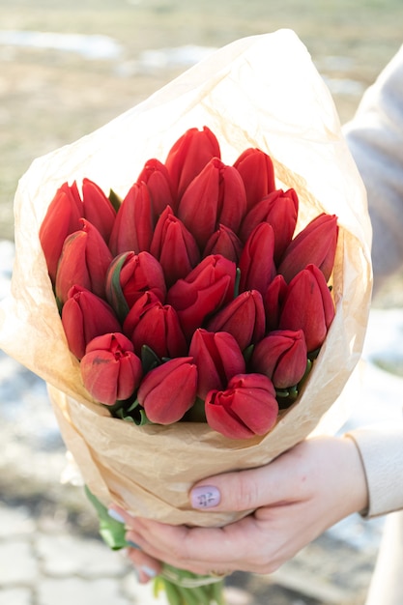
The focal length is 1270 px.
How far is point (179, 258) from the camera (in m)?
0.822
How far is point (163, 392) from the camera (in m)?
0.790
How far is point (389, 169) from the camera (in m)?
1.101
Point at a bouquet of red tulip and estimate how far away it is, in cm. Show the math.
Position in the image: (193, 289)
Endpoints: (74, 182), (298, 390)
Apparent size = √((298 - 74)² + (390 - 182)²) = 306 px
True size ≈ 19.7 cm
Depth = focal length × true size / apparent size = 1270 × 19.7 / 306 = 81.8 cm
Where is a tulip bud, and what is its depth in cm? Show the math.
Position in the image: (60, 224)
Endpoints: (50, 278), (74, 181)
Apparent size = √((74 - 50)² + (278 - 181)²) = 100 px
True size ≈ 6.7 cm
Depth = focal length × true size / apparent size = 1270 × 6.7 / 100 = 85.1 cm
